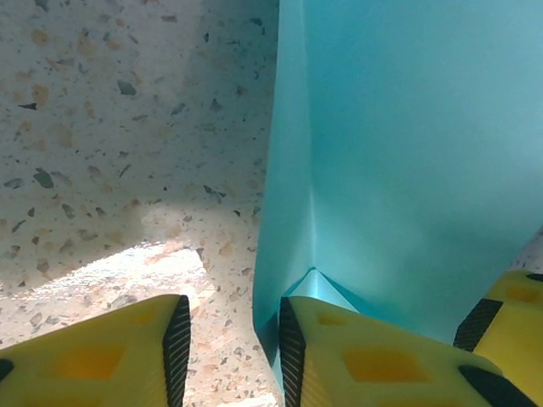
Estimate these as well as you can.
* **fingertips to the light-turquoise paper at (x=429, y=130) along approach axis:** 2.9 cm
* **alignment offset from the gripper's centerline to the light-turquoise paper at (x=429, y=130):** right 4.6 cm and up 3.1 cm
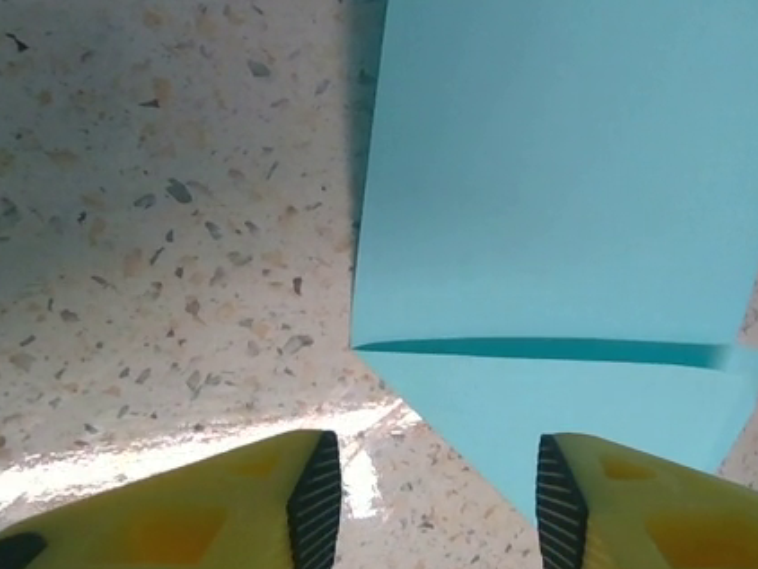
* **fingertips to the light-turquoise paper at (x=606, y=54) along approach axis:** 7.1 cm
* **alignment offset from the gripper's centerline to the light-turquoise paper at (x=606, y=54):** right 3.3 cm and up 3.7 cm
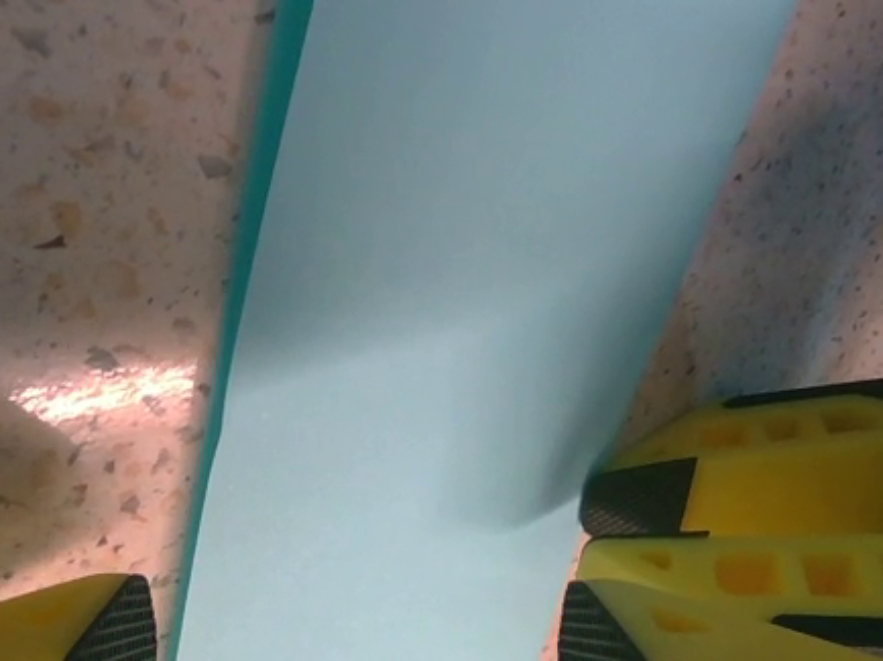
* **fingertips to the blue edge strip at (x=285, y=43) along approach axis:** 2.8 cm
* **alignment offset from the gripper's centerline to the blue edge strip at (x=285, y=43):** left 0.9 cm and up 6.0 cm
